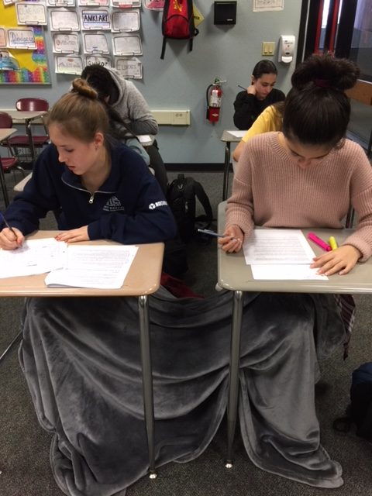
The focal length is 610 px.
### Camera distance of the white paper on desk at <94, 266>, in feet? No need to be exact. Reply in plain English.
The camera is separated from the white paper on desk at <94, 266> by 6 feet.

### From the spot at <27, 18>, how far is the black backpack at <187, 206>, in feet? No need to be exact. Reply in plain English.
The direct distance between the spot at <27, 18> and the black backpack at <187, 206> works out to 8 feet.

### Distance of the black backpack at <187, 206> from the lens, in feet? No need to be exact. Reply in plain English.
The distance between the lens and the black backpack at <187, 206> is 12 feet.

### Is the spot at <27, 18> more remote from the camera than the gray fleece blanket?
yes

### Given the spot at <363, 215> and the spot at <138, 115>, return the one farther from the camera. Reply in plain English.
Of the spot at <363, 215> and the spot at <138, 115>, the more distant from the viewpoint is the spot at <138, 115>.

### The spot at <138, 115> and the spot at <323, 62>: distance, in feet? No need to be exact. Reply in plain English.
The distance of the spot at <138, 115> from the spot at <323, 62> is about 6 feet.

### Taking depth into account, what's the distance between the gray fleece blanket at <184, 383> and the white paper on desk at <94, 266>, in feet? No need to be exact. Reply in plain English.
The real-world distance between the gray fleece blanket at <184, 383> and the white paper on desk at <94, 266> is approximately 2 feet.

### Give me the depth of the printed exam paper at <280, 255>. Measure in feet. No need to be exact. Reply in plain English.
Seen from the camera, the printed exam paper at <280, 255> lies at a depth of 7 feet.

